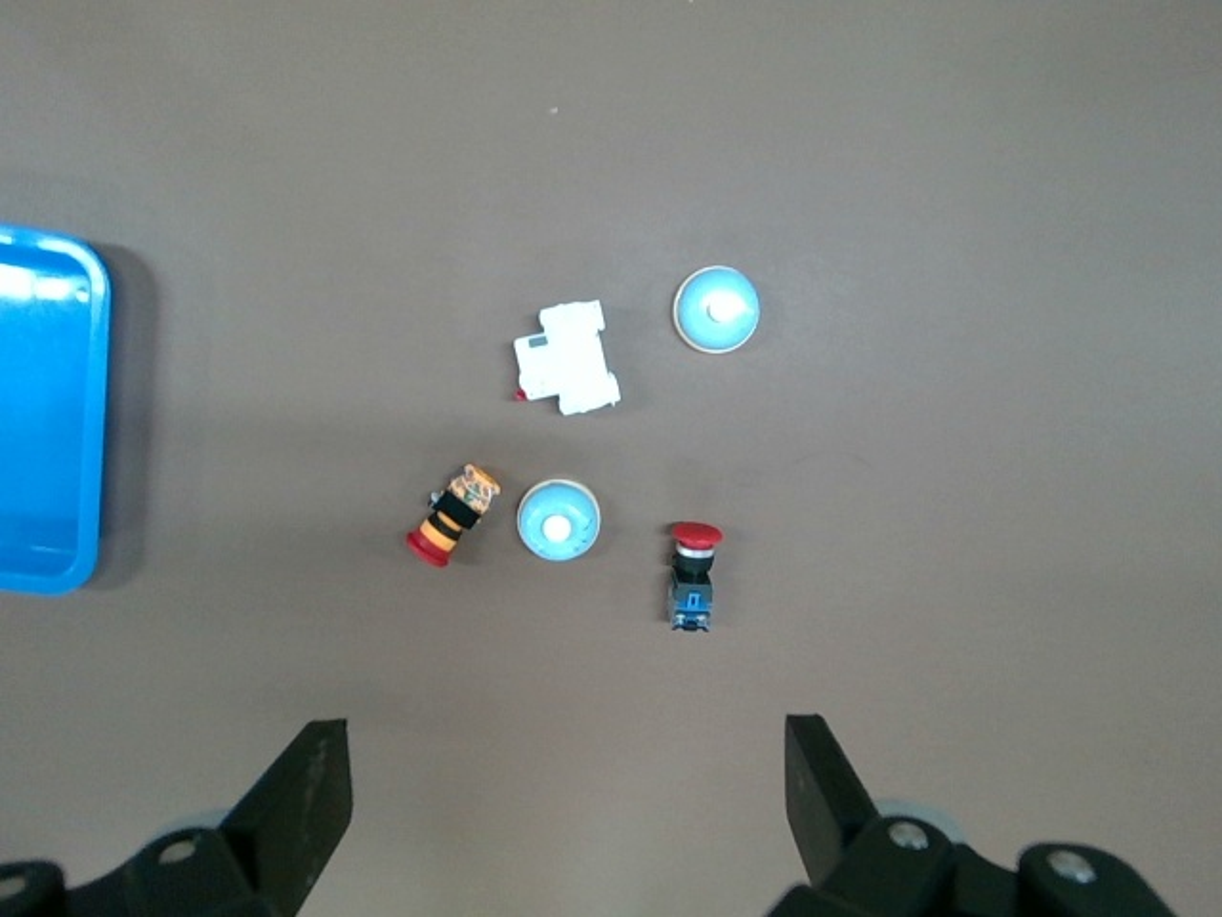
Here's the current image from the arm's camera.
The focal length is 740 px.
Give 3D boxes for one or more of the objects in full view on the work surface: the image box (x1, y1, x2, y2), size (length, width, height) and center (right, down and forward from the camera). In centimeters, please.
- light blue round lid: [674, 266, 760, 353]; [5.8, 5.7, 3.9]; [7.6, -10.8, 54.2] cm
- light blue round lid: [517, 480, 601, 562]; [5.9, 5.8, 4.1]; [-3.9, 4.5, 56.0] cm
- blue toy figure: [670, 522, 724, 632]; [7.8, 3.3, 3.7]; [6.2, 8.9, 57.1] cm

